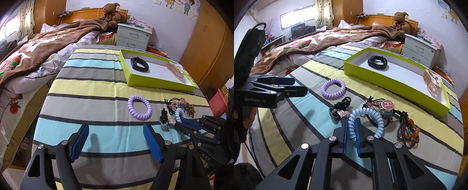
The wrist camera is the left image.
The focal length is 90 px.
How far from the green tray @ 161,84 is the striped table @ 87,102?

7.1 inches

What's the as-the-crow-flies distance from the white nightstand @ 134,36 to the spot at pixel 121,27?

7.5 inches

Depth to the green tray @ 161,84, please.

8.1 inches

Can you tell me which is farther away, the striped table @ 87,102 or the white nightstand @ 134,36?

the white nightstand

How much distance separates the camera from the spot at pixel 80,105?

6.1 inches

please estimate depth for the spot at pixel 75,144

2.9 inches

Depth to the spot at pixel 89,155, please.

4.2 inches

